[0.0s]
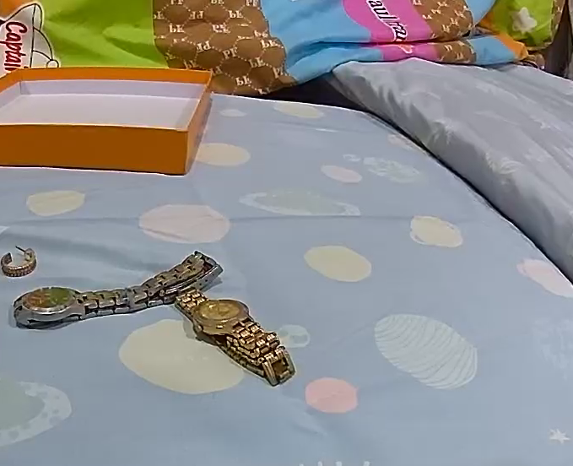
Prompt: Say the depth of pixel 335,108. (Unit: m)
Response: 0.568

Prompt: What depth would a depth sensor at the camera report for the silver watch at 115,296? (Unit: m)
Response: 0.214

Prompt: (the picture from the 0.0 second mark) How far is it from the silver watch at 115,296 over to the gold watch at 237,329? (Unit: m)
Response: 0.057

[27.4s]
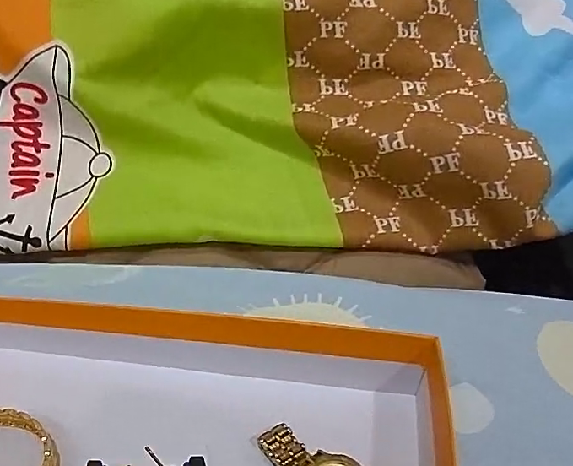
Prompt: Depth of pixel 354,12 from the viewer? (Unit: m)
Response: 0.318

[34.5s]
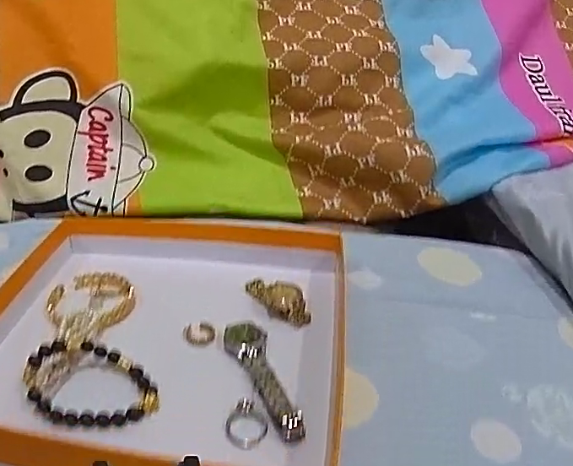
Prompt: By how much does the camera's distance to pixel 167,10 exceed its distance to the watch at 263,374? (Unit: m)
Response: 0.239

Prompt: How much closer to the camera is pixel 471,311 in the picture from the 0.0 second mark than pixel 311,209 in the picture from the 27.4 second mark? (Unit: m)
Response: 0.070

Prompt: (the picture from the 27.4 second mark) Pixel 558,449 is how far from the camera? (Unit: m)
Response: 0.177

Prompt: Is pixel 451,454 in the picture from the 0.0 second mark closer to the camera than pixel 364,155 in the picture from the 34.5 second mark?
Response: Yes

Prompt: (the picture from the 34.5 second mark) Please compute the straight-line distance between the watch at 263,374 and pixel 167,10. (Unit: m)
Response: 0.405

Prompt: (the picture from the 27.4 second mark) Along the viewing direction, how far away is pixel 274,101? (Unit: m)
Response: 0.332

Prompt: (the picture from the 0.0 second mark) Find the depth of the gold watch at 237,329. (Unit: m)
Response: 0.201

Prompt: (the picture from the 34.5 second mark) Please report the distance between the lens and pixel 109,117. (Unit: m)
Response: 0.504

